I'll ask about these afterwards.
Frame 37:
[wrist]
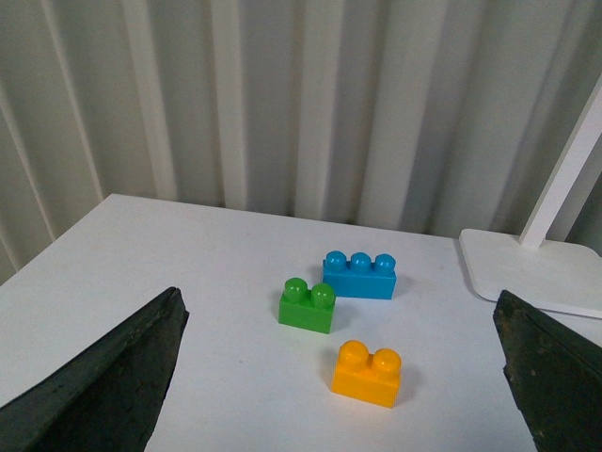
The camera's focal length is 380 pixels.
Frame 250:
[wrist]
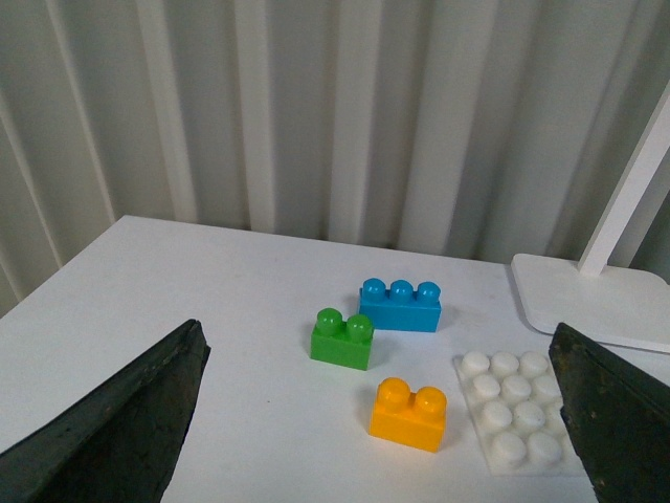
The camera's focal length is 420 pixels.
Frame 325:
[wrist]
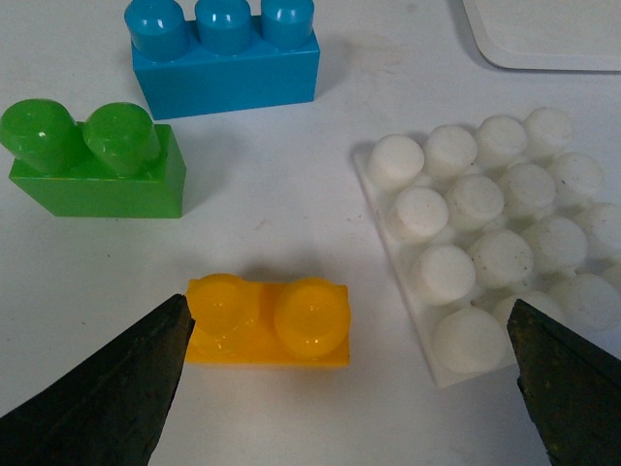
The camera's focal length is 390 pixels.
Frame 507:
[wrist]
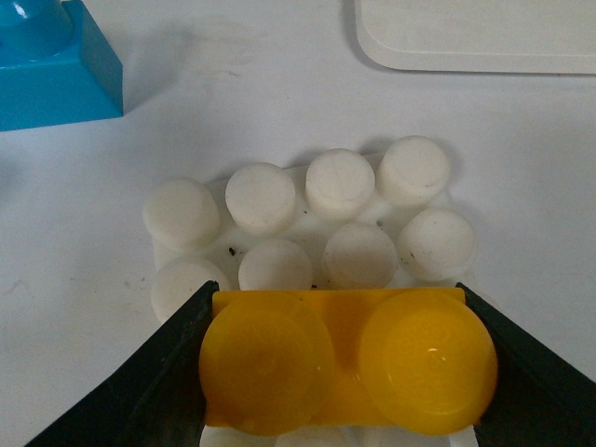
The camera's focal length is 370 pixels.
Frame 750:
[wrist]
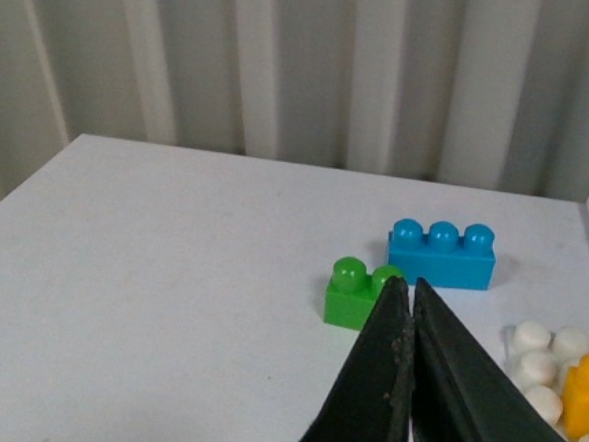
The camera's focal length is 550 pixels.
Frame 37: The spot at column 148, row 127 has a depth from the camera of 66 cm.
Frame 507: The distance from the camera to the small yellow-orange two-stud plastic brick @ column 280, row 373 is 7 cm.
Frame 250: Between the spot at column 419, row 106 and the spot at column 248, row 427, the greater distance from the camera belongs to the spot at column 419, row 106.
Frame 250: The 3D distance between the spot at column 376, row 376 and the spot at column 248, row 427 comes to 14 cm.
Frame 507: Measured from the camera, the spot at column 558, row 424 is 6 cm away.
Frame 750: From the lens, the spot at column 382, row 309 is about 9 cm away.
